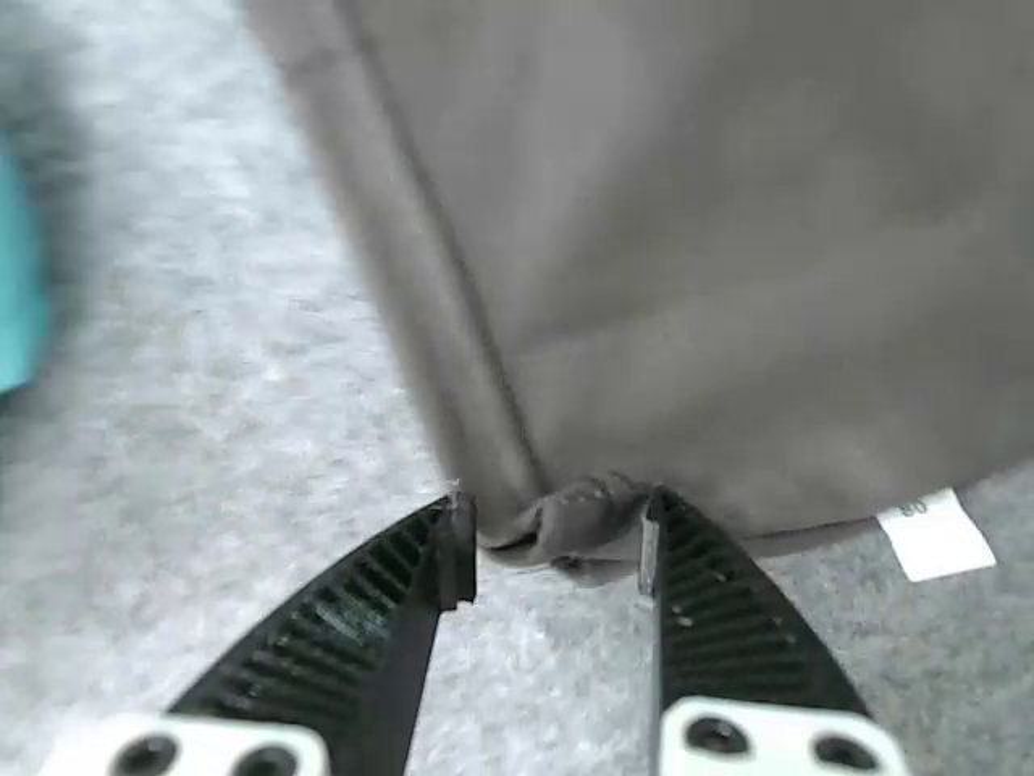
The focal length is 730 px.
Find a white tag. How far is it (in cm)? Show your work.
Pixel: (934, 540)
Opposite edges: (898, 559), (971, 522)
Size in the image = √((971 - 898)² + (559 - 522)²) = 82 px
Actual size ≈ 1.6 cm
Distance from the camera = focal length × actual size / size in the image = 730 × 1.6 / 82 = 14.2 cm
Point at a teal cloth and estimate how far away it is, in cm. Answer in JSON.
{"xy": [23, 299], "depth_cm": 14.1}
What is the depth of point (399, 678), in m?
0.093
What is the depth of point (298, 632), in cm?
9.1
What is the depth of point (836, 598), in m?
0.150
